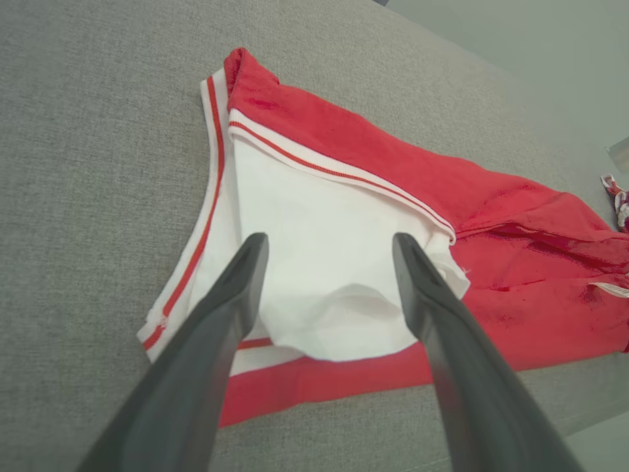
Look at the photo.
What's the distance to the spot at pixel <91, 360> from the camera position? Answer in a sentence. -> Looking through the camera, the spot at pixel <91, 360> is about 13.2 centimeters away.
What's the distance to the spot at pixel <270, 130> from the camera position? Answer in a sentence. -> Looking through the camera, the spot at pixel <270, 130> is about 17.6 centimeters away.
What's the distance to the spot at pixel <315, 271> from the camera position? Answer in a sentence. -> Looking through the camera, the spot at pixel <315, 271> is about 17.5 centimeters away.
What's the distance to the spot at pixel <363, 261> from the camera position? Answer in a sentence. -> Looking through the camera, the spot at pixel <363, 261> is about 18.9 centimeters away.
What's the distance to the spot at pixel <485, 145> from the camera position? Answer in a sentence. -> Looking through the camera, the spot at pixel <485, 145> is about 31.7 centimeters away.
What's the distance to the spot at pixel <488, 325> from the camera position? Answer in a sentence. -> Looking through the camera, the spot at pixel <488, 325> is about 22.3 centimeters away.
